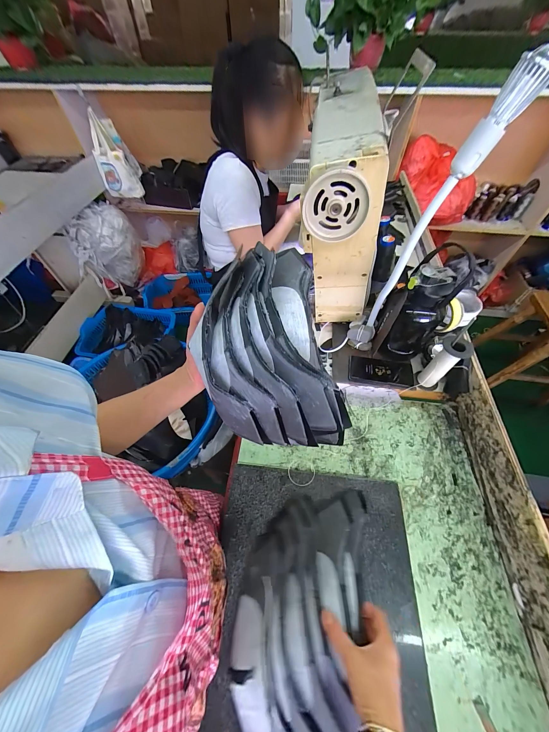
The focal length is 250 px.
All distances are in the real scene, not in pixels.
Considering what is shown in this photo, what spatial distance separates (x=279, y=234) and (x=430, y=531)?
1.031m

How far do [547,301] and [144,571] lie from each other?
1911mm

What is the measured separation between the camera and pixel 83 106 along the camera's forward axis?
1329 millimetres

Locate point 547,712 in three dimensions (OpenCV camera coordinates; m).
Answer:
(0.398, 0.504, 0.359)

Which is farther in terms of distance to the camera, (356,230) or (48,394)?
(356,230)

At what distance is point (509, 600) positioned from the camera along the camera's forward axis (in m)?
0.427

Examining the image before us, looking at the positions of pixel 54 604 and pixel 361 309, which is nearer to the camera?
pixel 54 604

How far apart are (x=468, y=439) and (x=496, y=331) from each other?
1.220m

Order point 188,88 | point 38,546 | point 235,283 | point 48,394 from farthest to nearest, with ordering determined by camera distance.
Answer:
1. point 188,88
2. point 235,283
3. point 48,394
4. point 38,546

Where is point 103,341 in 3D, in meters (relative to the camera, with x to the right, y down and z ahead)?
(-1.159, -0.168, 1.694)

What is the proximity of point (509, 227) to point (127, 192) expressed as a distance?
2243mm

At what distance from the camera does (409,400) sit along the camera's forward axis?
64.9 centimetres

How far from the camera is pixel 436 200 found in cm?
41.7

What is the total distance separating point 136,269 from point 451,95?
1950 mm

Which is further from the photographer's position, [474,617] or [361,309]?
[361,309]

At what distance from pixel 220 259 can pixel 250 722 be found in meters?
1.127

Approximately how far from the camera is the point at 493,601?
42.7 cm

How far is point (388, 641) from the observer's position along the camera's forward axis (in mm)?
313

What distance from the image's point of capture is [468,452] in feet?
1.886

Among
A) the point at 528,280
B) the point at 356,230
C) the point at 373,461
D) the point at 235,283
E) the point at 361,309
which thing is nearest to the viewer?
the point at 235,283

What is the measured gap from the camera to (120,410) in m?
0.374

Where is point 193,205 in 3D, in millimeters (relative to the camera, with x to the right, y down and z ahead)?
(-504, -997, 1577)

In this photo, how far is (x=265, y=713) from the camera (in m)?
0.312
